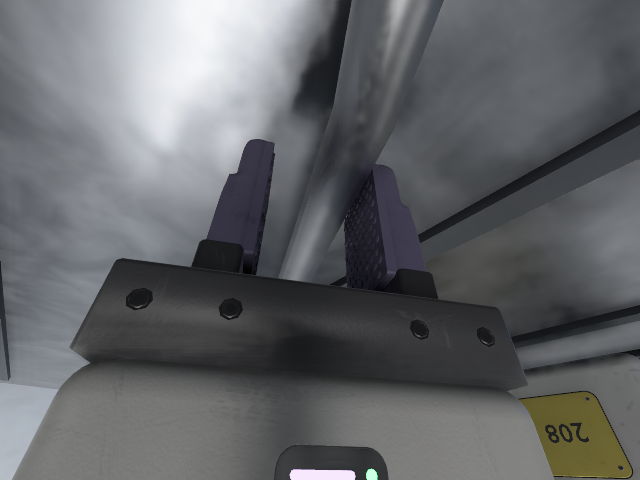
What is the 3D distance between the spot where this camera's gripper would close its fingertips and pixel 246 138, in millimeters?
56

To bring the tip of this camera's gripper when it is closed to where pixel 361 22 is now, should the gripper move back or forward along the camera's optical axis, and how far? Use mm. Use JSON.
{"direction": "back", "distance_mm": 59}

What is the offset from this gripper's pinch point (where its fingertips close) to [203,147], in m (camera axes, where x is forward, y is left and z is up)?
(0.033, 0.062, 0.028)

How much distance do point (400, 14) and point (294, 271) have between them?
0.434 ft

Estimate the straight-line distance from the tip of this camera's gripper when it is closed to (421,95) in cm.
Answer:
6.8

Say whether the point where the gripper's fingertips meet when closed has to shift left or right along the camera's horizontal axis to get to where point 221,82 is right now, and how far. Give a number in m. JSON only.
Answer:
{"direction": "left", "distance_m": 0.043}

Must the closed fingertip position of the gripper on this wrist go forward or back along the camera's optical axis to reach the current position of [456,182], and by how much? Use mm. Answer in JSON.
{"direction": "forward", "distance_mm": 50}

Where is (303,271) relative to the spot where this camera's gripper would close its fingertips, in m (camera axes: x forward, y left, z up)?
(0.042, 0.007, -0.042)

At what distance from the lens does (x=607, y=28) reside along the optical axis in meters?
0.116

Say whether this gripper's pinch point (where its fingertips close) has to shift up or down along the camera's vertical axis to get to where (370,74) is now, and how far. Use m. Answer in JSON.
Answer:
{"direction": "up", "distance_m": 0.020}

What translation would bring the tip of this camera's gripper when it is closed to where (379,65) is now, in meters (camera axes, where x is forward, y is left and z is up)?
(-0.055, -0.018, 0.021)

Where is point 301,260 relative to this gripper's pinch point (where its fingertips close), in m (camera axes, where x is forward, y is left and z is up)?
(0.031, 0.008, -0.034)

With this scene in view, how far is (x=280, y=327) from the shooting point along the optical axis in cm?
6.2

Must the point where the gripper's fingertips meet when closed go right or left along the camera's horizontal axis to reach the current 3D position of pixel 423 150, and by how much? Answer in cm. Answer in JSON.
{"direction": "right", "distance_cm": 6.0}

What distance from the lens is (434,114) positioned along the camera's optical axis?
14.5cm

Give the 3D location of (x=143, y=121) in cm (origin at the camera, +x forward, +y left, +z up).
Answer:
(15.1, 9.1, 6.1)

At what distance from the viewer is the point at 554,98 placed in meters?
0.138

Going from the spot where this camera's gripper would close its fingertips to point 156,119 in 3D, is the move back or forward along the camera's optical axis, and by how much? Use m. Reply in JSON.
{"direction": "forward", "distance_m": 0.020}
